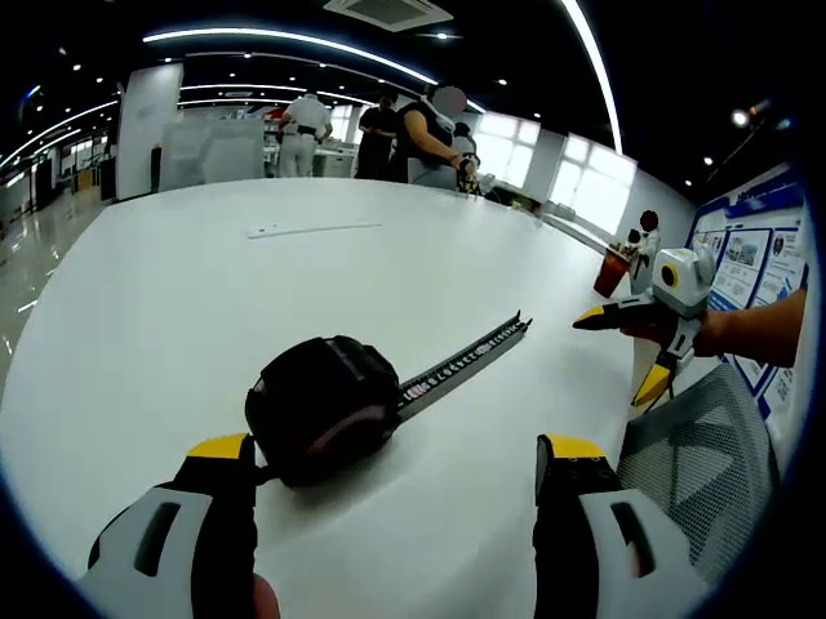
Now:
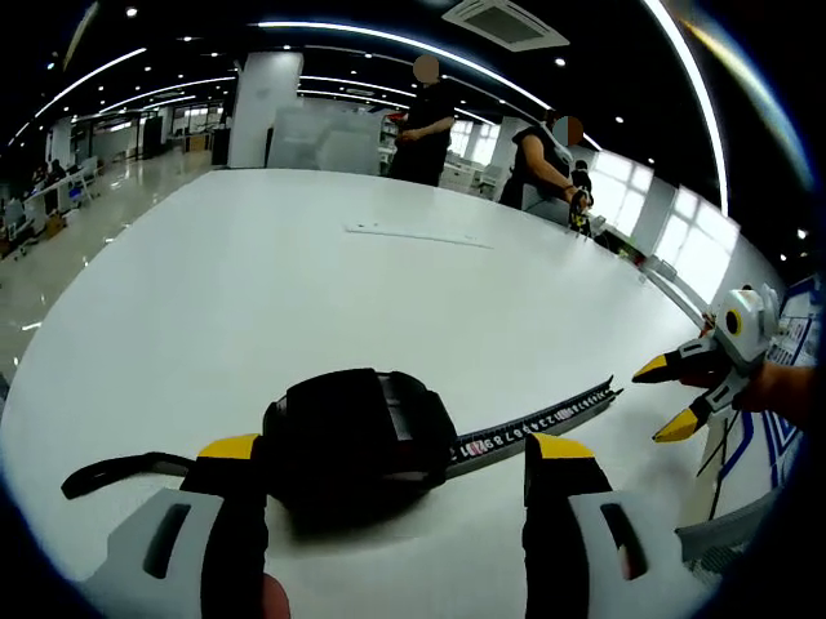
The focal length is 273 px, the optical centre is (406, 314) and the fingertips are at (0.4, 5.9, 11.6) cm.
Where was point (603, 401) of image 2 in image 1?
[516, 333]
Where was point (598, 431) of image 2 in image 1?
[520, 362]
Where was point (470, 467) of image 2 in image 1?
[416, 409]
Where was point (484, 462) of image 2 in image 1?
[426, 402]
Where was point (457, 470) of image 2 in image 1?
[406, 413]
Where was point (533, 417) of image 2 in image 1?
[457, 356]
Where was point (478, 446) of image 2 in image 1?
[417, 390]
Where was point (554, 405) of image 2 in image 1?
[473, 343]
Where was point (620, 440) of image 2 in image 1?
[542, 366]
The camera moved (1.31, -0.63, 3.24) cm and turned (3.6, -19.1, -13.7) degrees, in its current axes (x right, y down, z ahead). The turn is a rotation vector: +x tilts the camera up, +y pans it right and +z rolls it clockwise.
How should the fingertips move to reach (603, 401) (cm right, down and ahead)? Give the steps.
Same point in image 1: (516, 333)
Lens distortion: too large to triangulate
Estimated depth ≈ 22.7 cm
Right of the camera ≈ 21.3 cm
Down from the camera ≈ 9.5 cm
Offset = (right, down, depth) − fingertips = (21.3, 9.5, 22.7) − (0.4, 5.9, 11.6) = (20.9, 3.6, 11.1) cm
If I closed now, would that point be between the fingertips? no
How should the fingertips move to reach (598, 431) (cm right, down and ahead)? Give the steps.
Same point in image 1: (520, 362)
Lens distortion: too large to triangulate
Estimated depth ≈ 20.9 cm
Right of the camera ≈ 19.6 cm
Down from the camera ≈ 12.0 cm
Offset = (right, down, depth) − fingertips = (19.6, 12.0, 20.9) − (0.4, 5.9, 11.6) = (19.2, 6.1, 9.3) cm
If I closed now, would that point be between the fingertips? no
